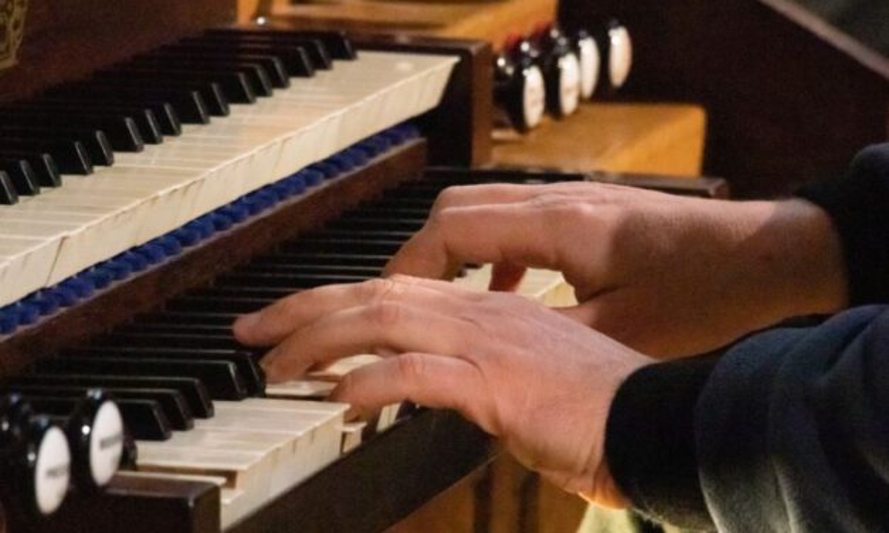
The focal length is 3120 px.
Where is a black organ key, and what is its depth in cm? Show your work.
Pixel: (159, 367)
Edges: (41, 362), (243, 379)
Apparent span = sqrt((243 - 41)**2 + (379 - 362)**2) = 203 px
Physical span ~ 8.0 cm
Distance from the camera = focal length * physical span / apparent span = 3120 * 8.0 / 203 = 123.0 cm
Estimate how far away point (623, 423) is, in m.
1.18
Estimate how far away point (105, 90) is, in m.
1.49
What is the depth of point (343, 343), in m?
1.22
